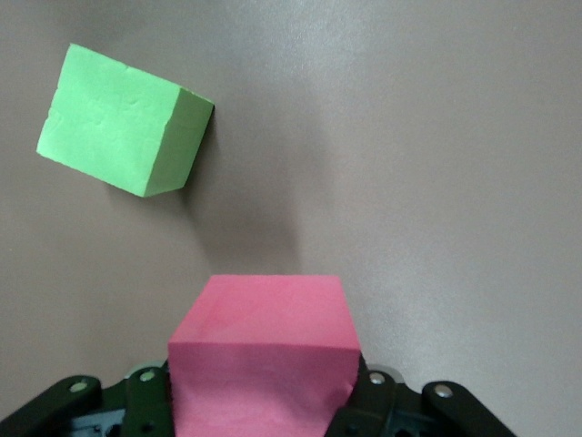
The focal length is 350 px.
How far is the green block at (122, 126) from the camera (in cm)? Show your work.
Real size ≈ 5.9 cm
Endpoints: (101, 180), (144, 72)
Size in the image = √((144 − 101)² + (180 − 72)²) = 116 px
Distance from the camera = focal length × real size / size in the image = 350 × 5.9 / 116 = 17.8 cm
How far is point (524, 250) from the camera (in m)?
0.235
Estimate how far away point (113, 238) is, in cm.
25.1
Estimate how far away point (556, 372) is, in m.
0.249
